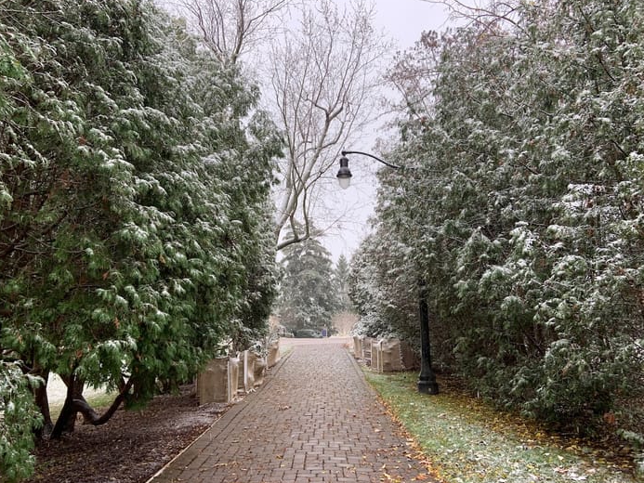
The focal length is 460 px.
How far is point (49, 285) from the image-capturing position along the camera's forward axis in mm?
4714

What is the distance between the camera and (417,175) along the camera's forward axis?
899 cm

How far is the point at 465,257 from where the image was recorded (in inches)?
281

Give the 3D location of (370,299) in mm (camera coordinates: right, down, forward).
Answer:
(1848, 2217, 17431)

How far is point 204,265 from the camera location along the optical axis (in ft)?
19.4

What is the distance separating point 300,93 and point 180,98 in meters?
9.62

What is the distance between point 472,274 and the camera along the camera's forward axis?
7269mm

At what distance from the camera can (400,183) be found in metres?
9.34

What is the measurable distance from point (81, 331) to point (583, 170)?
20.0 feet

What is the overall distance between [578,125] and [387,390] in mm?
7796

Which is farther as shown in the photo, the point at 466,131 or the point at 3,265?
the point at 466,131

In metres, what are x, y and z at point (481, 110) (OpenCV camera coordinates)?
(2.70, -2.21, 7.68)

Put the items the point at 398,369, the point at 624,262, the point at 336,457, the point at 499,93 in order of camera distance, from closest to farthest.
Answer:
the point at 624,262
the point at 336,457
the point at 499,93
the point at 398,369

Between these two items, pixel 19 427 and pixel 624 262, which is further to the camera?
pixel 624 262

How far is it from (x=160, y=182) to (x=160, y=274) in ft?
3.75

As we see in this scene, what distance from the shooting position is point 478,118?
809 cm

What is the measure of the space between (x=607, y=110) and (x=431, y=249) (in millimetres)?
3872

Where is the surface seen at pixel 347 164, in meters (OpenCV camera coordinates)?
(0.52, -1.59, 9.43)

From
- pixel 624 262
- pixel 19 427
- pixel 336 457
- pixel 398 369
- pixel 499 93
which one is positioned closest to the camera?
pixel 19 427

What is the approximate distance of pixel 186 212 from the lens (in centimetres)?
603

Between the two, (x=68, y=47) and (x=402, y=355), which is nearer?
(x=68, y=47)

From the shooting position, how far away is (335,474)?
17.0ft

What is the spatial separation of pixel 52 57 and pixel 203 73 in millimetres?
4075
